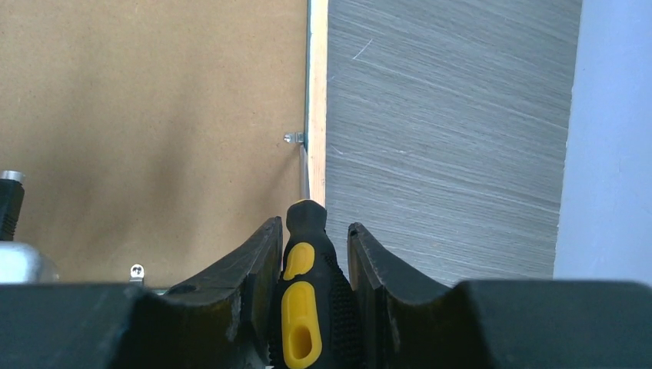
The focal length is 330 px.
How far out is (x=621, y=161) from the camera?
304 mm

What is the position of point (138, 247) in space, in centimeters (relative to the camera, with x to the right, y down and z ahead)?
(-12.7, 4.1, 22.8)

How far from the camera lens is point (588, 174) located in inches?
12.90

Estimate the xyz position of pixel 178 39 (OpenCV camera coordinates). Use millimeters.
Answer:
(-108, -112, 248)

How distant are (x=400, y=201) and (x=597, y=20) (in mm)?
305

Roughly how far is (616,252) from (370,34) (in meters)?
0.292

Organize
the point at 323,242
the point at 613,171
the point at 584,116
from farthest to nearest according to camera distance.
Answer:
the point at 584,116
the point at 613,171
the point at 323,242

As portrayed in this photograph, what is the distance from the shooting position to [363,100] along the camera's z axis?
0.947 ft

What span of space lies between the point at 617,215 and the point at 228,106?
0.352m

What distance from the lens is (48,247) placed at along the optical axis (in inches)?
8.46

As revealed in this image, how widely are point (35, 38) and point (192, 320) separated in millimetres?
276

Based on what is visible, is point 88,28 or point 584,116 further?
point 584,116

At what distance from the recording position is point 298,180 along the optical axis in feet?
0.857

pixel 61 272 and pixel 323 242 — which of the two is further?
pixel 61 272

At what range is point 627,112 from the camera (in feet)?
1.011

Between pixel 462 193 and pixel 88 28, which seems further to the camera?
pixel 462 193

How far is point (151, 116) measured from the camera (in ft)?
0.780

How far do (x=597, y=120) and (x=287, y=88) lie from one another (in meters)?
0.312

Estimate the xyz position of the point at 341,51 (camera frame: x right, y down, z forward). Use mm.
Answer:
(17, -119, 288)

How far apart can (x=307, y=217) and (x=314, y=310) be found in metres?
0.035

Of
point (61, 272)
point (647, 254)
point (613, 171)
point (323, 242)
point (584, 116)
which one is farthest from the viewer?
point (584, 116)

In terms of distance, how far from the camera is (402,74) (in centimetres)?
30.0

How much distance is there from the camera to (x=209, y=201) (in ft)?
0.796
